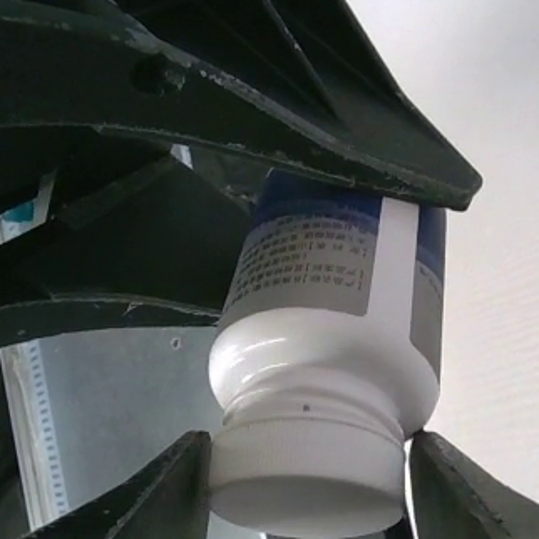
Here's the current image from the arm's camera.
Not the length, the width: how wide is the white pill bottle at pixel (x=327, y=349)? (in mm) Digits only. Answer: 47
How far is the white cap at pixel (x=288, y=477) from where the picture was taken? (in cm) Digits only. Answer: 11.4
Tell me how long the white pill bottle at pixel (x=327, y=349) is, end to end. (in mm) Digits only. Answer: 76
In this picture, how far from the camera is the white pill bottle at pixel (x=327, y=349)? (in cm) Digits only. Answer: 12.4
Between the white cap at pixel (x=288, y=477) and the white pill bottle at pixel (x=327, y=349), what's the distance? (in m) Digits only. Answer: 0.026
